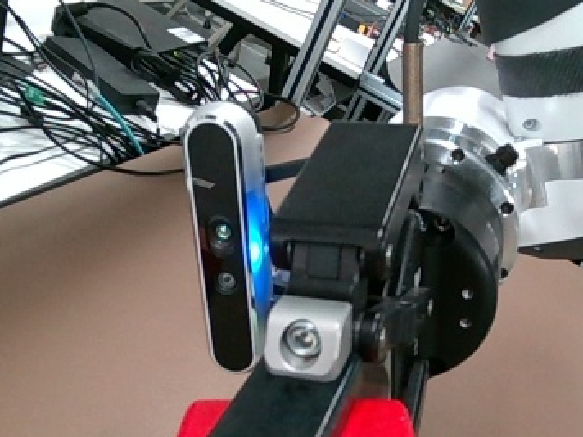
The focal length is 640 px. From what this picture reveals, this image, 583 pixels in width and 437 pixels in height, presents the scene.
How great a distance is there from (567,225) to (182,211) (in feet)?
2.054

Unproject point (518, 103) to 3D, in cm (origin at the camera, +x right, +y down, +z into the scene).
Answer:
(10.3, -5.2, 28.6)

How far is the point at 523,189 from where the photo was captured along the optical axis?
286mm

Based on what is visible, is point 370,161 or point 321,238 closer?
point 321,238

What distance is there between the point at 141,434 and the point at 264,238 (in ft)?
1.323

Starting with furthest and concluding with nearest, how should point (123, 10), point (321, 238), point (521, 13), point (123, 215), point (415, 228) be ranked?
point (123, 10) > point (123, 215) > point (521, 13) > point (415, 228) > point (321, 238)

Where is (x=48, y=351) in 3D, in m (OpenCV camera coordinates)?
(-0.208, 0.115, 0.553)

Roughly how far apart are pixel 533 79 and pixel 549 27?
0.023 m

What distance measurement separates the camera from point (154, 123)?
1062mm

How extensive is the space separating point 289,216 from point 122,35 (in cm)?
111.2

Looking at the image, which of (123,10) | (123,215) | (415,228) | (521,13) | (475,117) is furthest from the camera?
(123,10)

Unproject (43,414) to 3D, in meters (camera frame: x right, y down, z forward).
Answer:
(-0.192, 0.153, 0.495)

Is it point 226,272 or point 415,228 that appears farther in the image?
point 415,228

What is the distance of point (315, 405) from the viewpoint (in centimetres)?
12.5

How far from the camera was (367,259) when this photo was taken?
0.144 metres

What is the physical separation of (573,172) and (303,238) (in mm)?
184

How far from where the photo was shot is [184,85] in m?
1.222

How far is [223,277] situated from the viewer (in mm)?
171

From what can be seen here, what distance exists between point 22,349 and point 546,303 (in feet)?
2.847

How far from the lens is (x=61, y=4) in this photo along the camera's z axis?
115.9cm

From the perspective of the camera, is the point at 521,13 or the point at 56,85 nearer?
the point at 521,13

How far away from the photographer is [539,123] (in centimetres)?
28.2

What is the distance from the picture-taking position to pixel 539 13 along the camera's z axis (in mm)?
263
